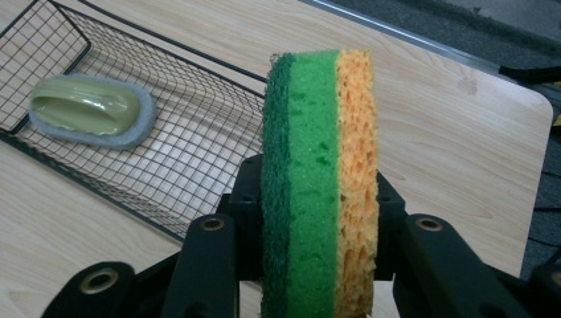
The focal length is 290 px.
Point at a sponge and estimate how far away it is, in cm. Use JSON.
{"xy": [318, 174], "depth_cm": 6.3}
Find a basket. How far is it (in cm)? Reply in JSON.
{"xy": [166, 179], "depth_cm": 32.0}
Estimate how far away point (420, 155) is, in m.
0.329
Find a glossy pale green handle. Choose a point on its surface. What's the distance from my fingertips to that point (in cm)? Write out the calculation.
Where the fingertips would meet: at (302, 175), depth ~ 11.2 cm
Glossy pale green handle: at (81, 104), depth ~ 29.5 cm
Forward = object depth - fingertip depth = 29.5 - 11.2 = 18.3 cm
Right of the fingertips ~ -21.4 cm
Down from the fingertips ~ -6.3 cm
Distance = sqrt(forward**2 + right**2 + down**2) = sqrt(18.3**2 + (-21.4)**2 + (-6.3)**2) = 28.9 cm
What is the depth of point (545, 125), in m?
0.342
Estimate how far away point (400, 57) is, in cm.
37.3
